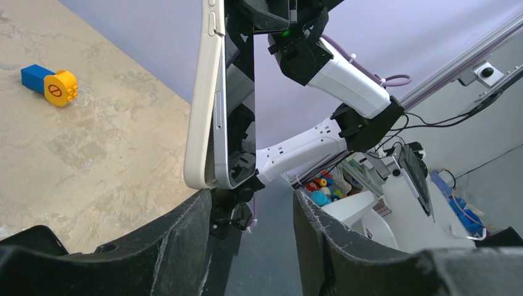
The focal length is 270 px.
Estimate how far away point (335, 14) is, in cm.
65.8
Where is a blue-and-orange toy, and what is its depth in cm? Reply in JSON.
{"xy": [55, 84], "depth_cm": 47.2}
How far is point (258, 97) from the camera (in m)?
0.804
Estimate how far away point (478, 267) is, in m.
0.032
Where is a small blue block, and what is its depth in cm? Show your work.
Location: (33, 73)
Edges: (30, 88), (40, 66)
Span in the image = √((40 - 30)² + (88 - 66)²) = 24 px
Physical span ≈ 4.4 cm
Depth = focal length × physical span / span in the image = 270 × 4.4 / 24 = 49.5 cm
